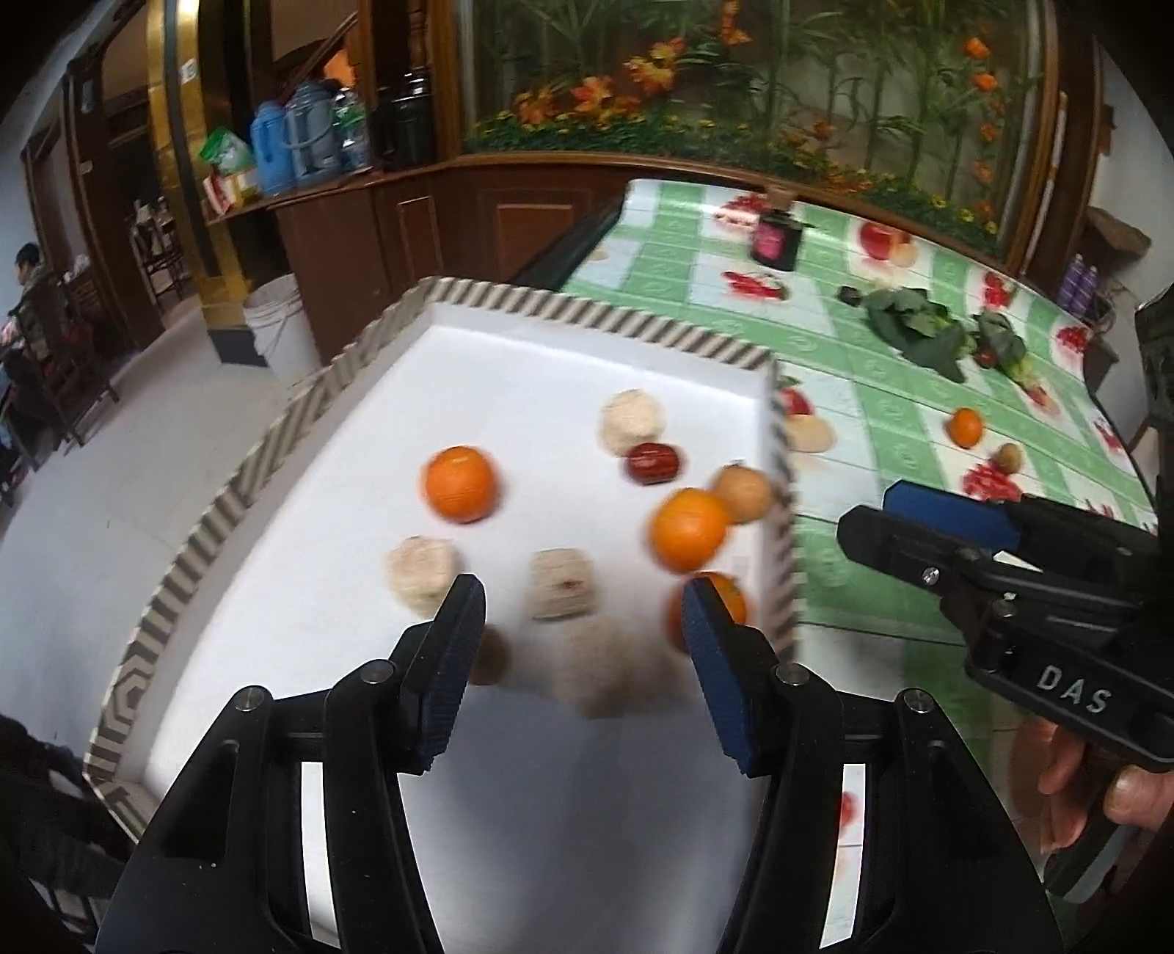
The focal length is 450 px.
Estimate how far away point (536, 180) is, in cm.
104.8
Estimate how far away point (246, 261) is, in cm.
127.8
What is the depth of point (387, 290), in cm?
121.7
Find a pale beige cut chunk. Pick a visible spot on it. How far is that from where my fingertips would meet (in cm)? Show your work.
Where the fingertips would meet: pixel (581, 598), depth ≈ 13.1 cm
Pale beige cut chunk: pixel (562, 593), depth ≈ 14.9 cm
Forward = object depth - fingertip depth = 14.9 - 13.1 = 1.8 cm
Right of the fingertips ≈ -0.6 cm
Down from the fingertips ≈ 0.3 cm
Total distance = sqrt(forward^2 + right^2 + down^2) = sqrt(1.8^2 + (-0.6)^2 + 0.3^2) = 1.9 cm
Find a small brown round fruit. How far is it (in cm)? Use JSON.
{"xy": [490, 655], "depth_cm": 15.3}
